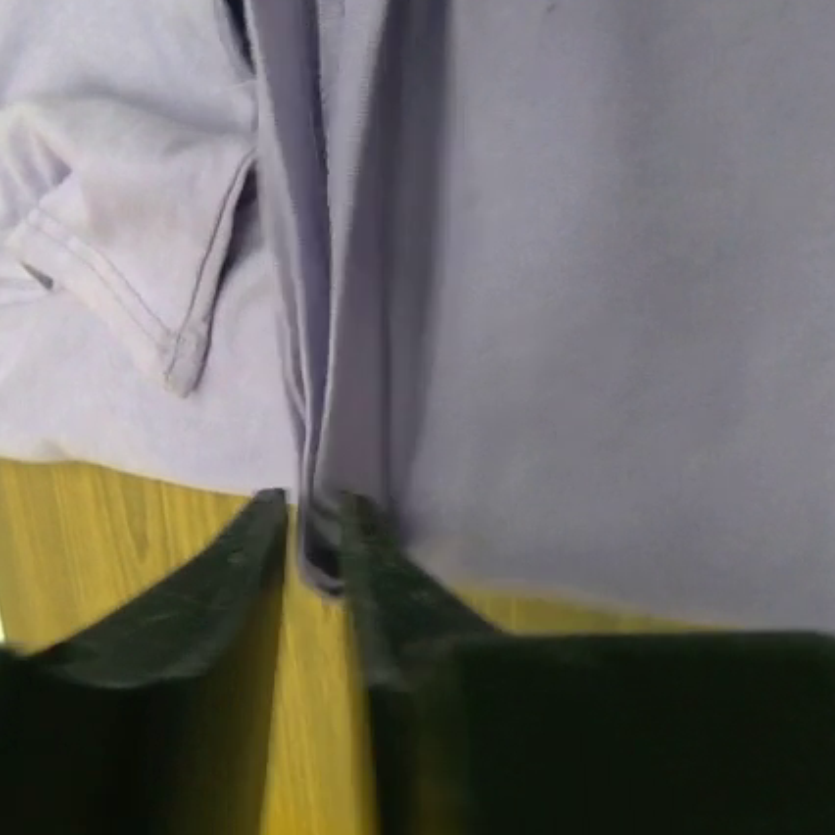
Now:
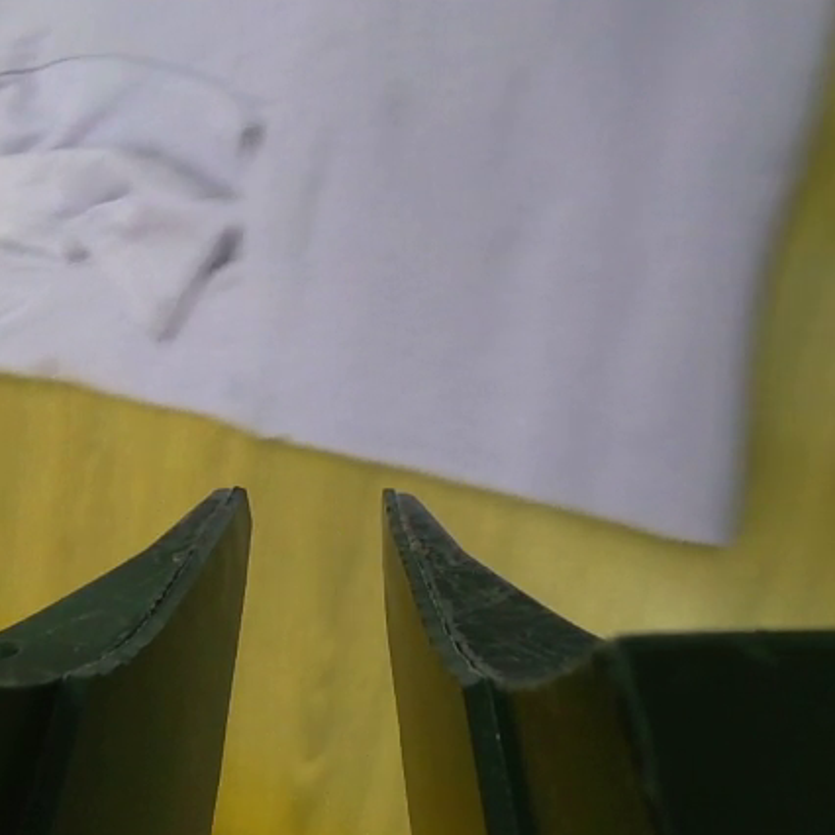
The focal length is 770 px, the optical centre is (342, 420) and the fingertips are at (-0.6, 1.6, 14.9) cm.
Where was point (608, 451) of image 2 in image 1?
out of view
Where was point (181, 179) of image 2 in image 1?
[136, 122]
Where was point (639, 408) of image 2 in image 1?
out of view
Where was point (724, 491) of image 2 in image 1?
out of view
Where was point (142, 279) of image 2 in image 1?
[129, 304]
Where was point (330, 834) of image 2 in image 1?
out of view
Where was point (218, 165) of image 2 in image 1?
[197, 74]
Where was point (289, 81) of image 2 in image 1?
out of view
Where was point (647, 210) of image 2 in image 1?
out of view
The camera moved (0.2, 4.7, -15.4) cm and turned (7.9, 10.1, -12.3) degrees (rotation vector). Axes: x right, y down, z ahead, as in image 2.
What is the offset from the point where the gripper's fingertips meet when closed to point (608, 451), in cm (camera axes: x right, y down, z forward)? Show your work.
Match in image 1: out of view, so can't triangulate
Depth by eye ≈ 26.4 cm
Right of the camera = (x − centre x) × depth / focal length = (608 − 342) × 26.4 / 770 = 9.1 cm
Down from the camera = (y − centre y) × depth / focal length = (451 − 420) × 26.4 / 770 = 1.1 cm
Offset = (right, down, depth) − fingertips = (9.1, 1.1, 26.4) − (-0.6, 1.6, 14.9) = (9.7, -0.5, 11.5) cm
Between the fingers? no
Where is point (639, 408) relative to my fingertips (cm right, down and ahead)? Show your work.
Match in image 1: out of view, so can't triangulate
Depth by eye ≈ 25.9 cm
Right of the camera = (x − centre x) × depth / focal length = (639 − 342) × 25.9 / 770 = 10.0 cm
Down from the camera = (y − centre y) × depth / focal length = (408 − 420) × 25.9 / 770 = -0.4 cm
Offset = (right, down, depth) − fingertips = (10.0, -0.4, 25.9) − (-0.6, 1.6, 14.9) = (10.6, -2.0, 11.0) cm
Between the fingers? no
